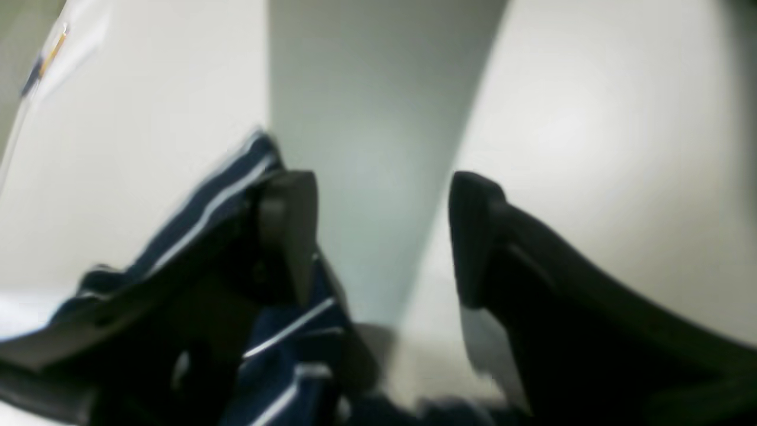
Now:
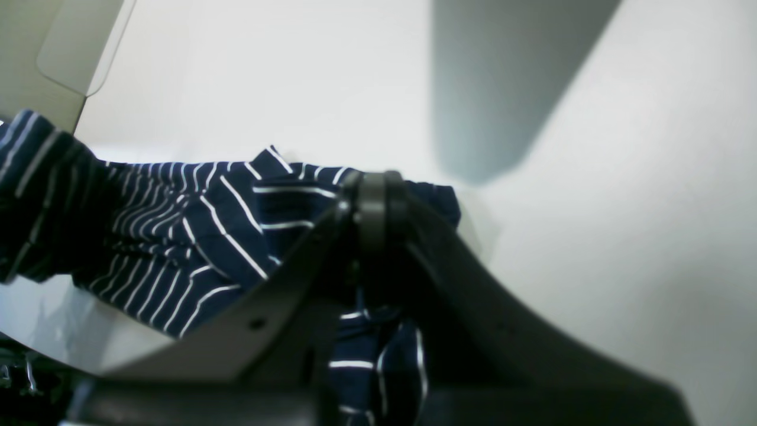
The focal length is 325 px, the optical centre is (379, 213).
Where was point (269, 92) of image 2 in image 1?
[120, 247]
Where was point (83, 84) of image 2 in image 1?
out of view
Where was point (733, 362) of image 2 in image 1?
out of view
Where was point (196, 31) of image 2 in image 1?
[64, 162]
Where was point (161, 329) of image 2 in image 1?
out of view
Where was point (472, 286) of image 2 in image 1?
on the gripper
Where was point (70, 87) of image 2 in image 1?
out of view
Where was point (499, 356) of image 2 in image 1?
on the gripper
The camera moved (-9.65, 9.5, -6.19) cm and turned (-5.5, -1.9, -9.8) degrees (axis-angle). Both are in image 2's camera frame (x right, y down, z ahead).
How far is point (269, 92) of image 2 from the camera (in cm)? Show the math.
Match in image 1: (120, 247)
Lens distortion: small
Without the rotation = (120, 247) rotated by (5.5, 1.9, 9.8) degrees = (138, 173)
Shift in x = 138 - 269 = -131 px
Pixels from centre = 138 - 379 = -241 px
Depth = (focal length * move right - pixels from centre * move ahead) / shift = (325 * (-9.65) - (-241) * (-6.19)) / (-131) = (-3136.25 - 1491.79) / (-131) = -4628.04 / (-131) = 35.3 cm
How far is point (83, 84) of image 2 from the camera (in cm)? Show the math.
Match in image 1: out of view, so can't triangulate
Estimated depth: about 60.9 cm
